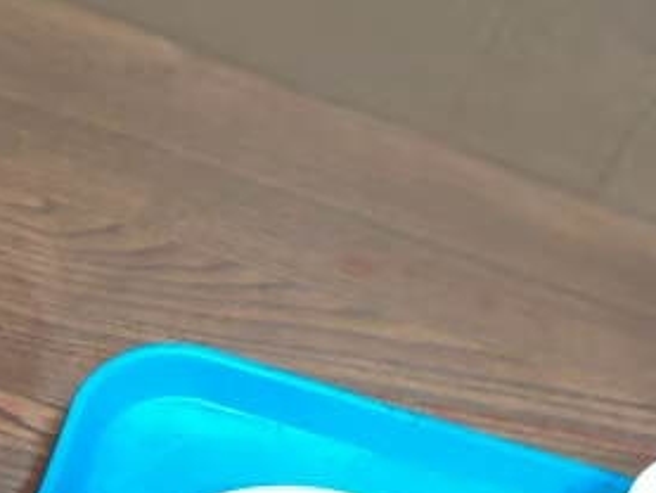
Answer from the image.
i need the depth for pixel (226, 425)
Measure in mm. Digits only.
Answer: 313
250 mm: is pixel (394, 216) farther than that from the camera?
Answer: yep
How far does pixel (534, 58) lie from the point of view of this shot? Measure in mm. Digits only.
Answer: 610
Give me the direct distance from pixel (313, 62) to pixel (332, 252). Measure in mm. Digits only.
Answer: 224
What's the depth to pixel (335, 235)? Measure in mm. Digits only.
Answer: 462
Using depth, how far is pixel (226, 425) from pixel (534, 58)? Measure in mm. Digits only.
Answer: 423
